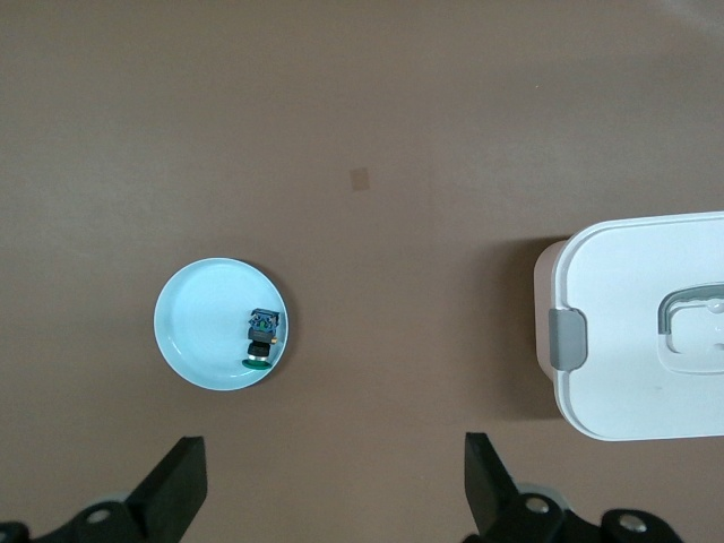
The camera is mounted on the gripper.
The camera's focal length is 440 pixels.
Can you tell how far the light blue plate is from the camera (cm)? Use a full sentence.
From the viewpoint of this photo, the light blue plate is 61.0 centimeters away.
will need to grip the light blue plate, how wide is it
Give it in cm. Use a full sentence.
The light blue plate is roughly 18.5 centimeters across.
